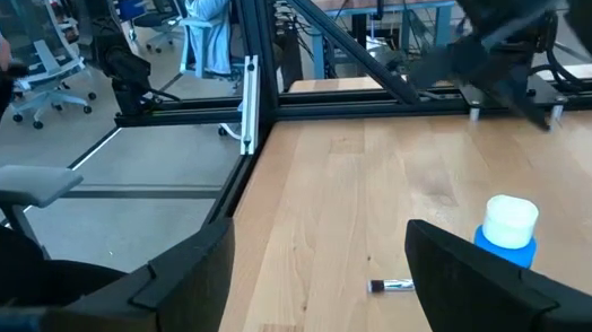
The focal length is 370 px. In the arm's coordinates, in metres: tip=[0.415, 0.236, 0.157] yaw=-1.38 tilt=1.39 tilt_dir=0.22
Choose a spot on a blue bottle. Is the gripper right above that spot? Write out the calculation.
Blue bottle: at (508, 229)
Where the gripper would land: below the image
Offset right in the image ~ 0.106 m
Offset up in the image ~ 0.081 m
Image right, in the arm's axes = (cos(yaw), sin(yaw)) = (cos(-1.38), sin(-1.38)) = (0.190, -0.982)
Image up, in the arm's axes = (-sin(yaw), cos(yaw)) = (0.982, 0.190)
Move = offset right * image right + offset up * image up = 0.106 * (0.190, -0.982) + 0.081 * (0.982, 0.190) = (0.100, -0.089) m
Target = tip + move = (0.415, 0.236) + (0.100, -0.089) = (0.515, 0.147) m
Length of the move = sqrt(0.100**2 + (-0.089)**2) = 0.134 m
Lined up (within 0.02 m)? 0.134 >= 0.02, so no
